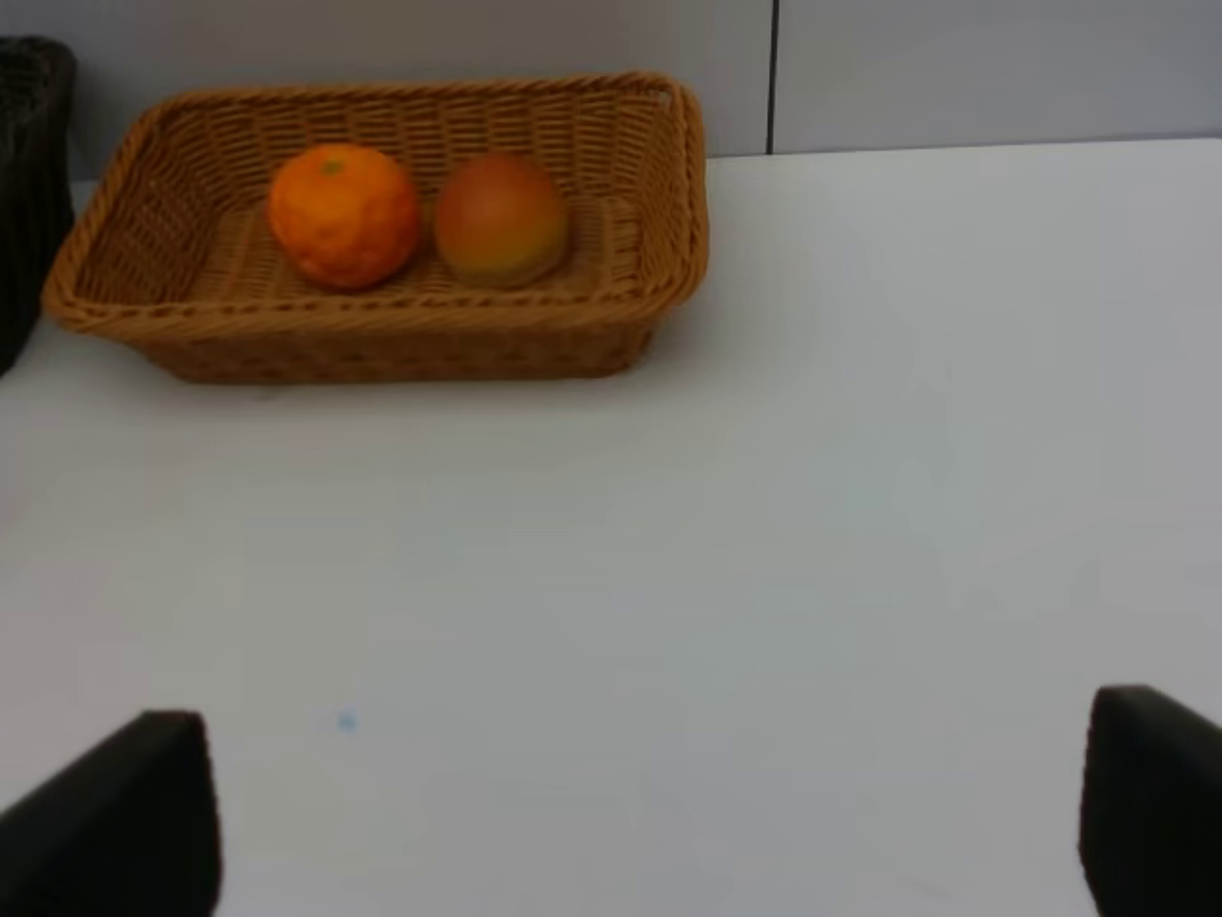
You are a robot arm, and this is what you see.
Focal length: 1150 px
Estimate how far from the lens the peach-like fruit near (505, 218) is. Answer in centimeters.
56.4 cm
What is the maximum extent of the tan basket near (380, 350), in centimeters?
30.0 cm
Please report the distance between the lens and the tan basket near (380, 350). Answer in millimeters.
534 mm
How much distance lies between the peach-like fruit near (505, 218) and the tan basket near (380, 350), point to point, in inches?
3.6 in
